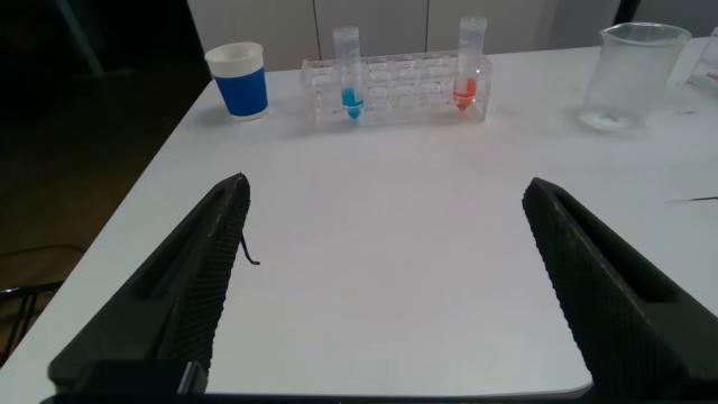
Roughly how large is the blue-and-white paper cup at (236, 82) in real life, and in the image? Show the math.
Physical size ~ 10.6 cm
Opposite edges: (232, 44), (240, 119)
Size in the image = sqrt((240 - 232)**2 + (119 - 44)**2) = 75 px
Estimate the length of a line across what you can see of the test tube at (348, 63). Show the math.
Physical size ~ 11.1 cm
Opposite edges: (345, 27), (353, 118)
Size in the image = sqrt((353 - 345)**2 + (118 - 27)**2) = 91 px
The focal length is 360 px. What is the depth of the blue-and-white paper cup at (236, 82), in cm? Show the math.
Depth = focal length * physical size / size in the image = 360 * 10.6 / 75 = 50.9 cm
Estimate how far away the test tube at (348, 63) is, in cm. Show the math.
Depth = focal length * physical size / size in the image = 360 * 11.1 / 91 = 43.9 cm
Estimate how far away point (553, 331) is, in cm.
25.5
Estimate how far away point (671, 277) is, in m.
0.281
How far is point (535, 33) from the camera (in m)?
1.059
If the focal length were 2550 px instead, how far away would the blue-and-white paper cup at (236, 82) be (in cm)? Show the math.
Depth = focal length * physical size / size in the image = 2550 * 10.6 / 75 = 360.4 cm
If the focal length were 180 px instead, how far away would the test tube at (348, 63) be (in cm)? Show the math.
Depth = focal length * physical size / size in the image = 180 * 11.1 / 91 = 22.0 cm
